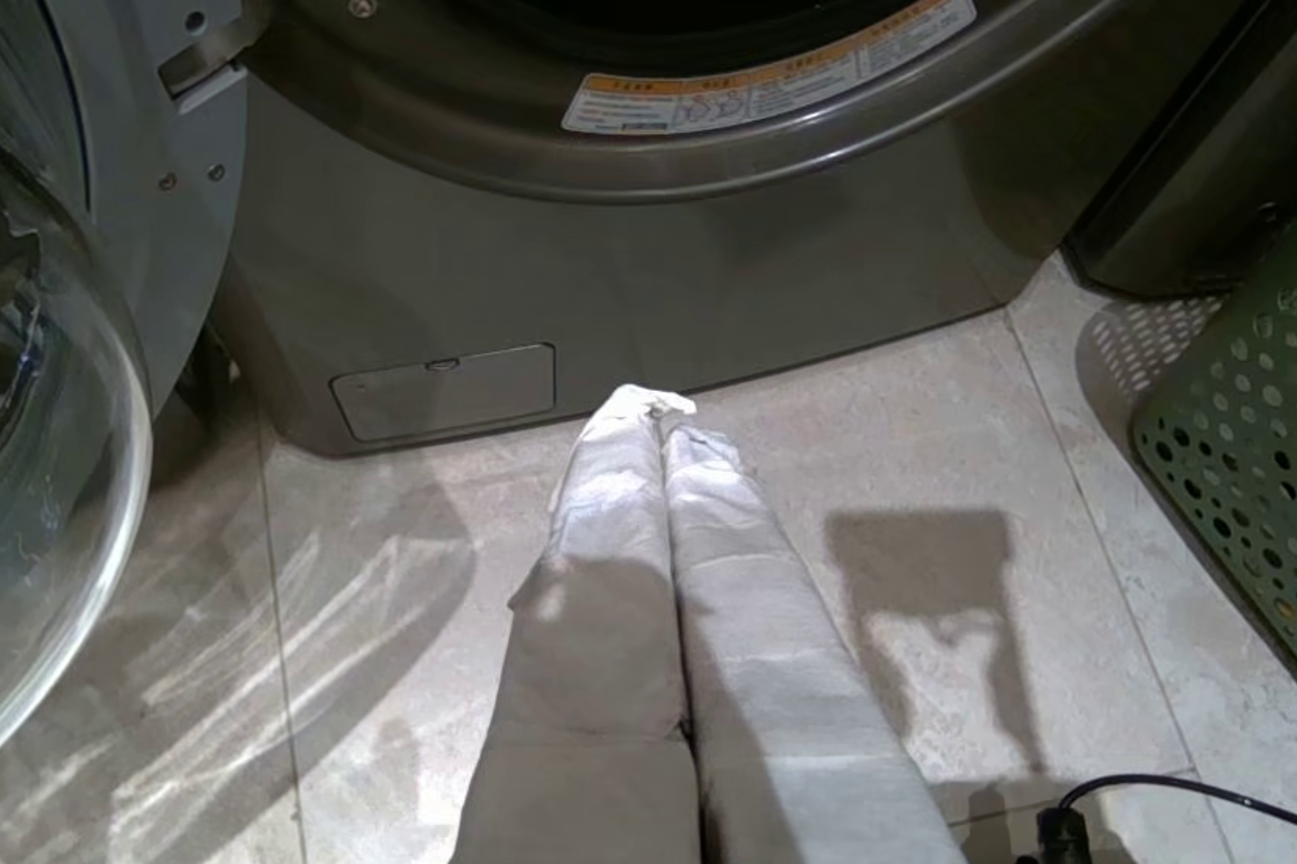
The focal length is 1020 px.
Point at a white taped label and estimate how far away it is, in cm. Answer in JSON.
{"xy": [622, 107], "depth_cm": 55.8}
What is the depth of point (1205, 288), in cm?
88.6
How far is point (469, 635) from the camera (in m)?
0.784
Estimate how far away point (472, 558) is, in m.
0.808
